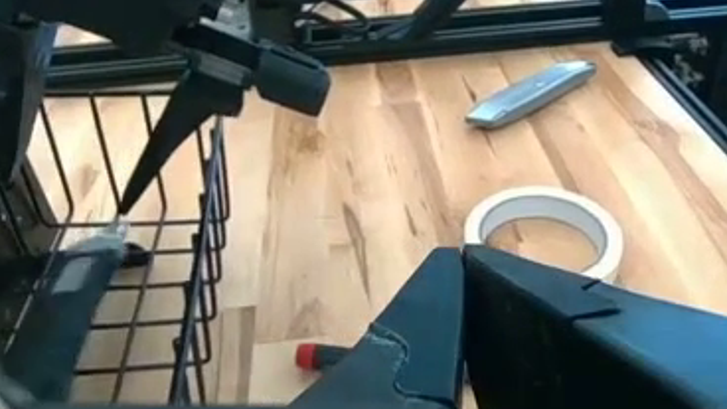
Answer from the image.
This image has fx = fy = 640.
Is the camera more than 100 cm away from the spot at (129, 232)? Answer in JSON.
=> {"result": false}
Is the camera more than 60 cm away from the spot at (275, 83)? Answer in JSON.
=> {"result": false}
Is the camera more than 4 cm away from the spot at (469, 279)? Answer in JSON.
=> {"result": true}
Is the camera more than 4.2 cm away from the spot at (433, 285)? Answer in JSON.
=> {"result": true}
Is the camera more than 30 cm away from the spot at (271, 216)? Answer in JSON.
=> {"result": true}
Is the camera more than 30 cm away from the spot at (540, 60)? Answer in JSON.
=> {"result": true}
